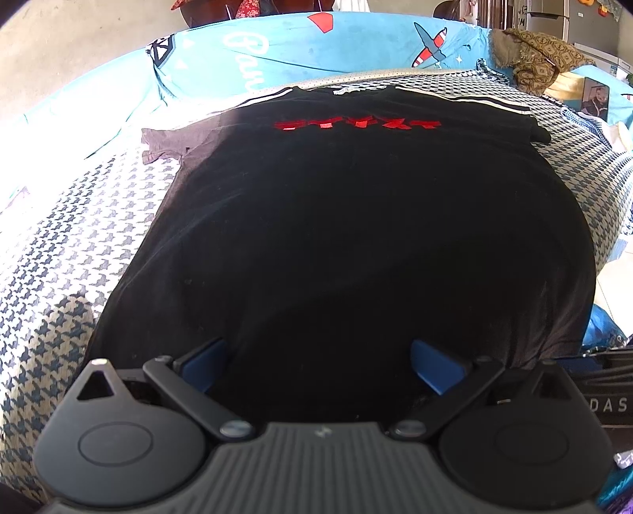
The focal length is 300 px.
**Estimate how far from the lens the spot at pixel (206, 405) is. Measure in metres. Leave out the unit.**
0.070

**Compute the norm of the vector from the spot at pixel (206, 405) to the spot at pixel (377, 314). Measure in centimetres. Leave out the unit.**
10.4

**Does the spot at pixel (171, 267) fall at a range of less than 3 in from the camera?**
nope

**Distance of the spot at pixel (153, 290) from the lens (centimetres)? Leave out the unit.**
17.2

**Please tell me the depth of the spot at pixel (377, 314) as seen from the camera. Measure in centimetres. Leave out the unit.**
15.4

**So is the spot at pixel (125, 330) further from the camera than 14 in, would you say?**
nope

